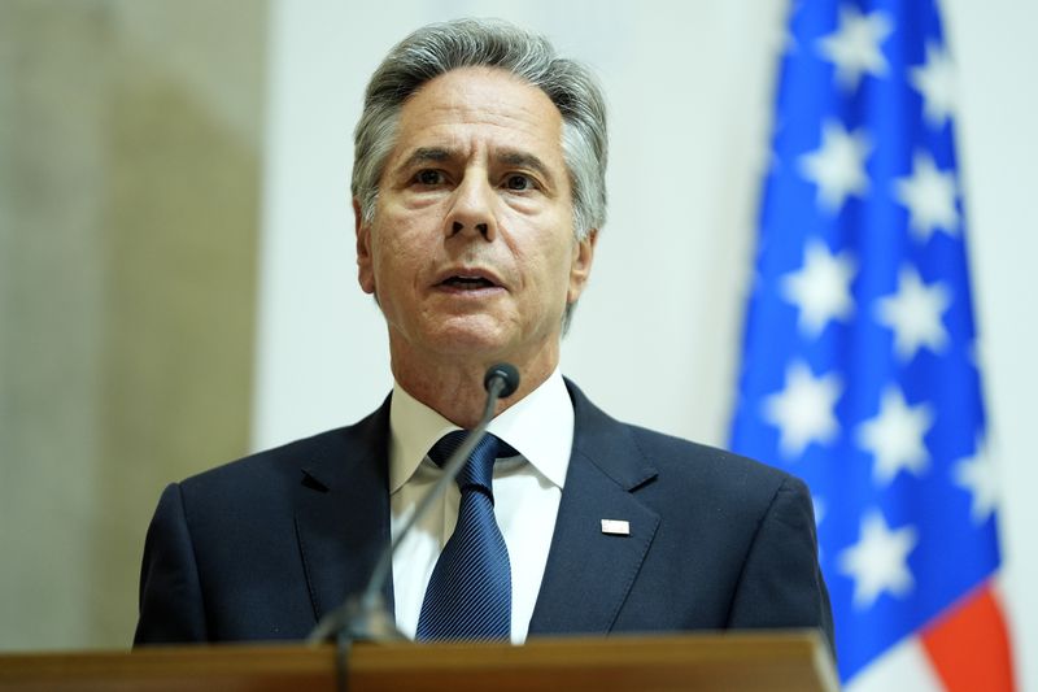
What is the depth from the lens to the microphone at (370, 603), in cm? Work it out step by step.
Edge pixels: (519, 374), (338, 644)
True size parallel to the image plane ~ 18.5 cm
Size in pixels = sqrt((519 - 338)**2 + (644 - 374)**2) = 325 px
Focal length ~ 5590 px
Depth = focal length * true size / size in pixels = 5590 * 18.5 / 325 = 318.2 cm
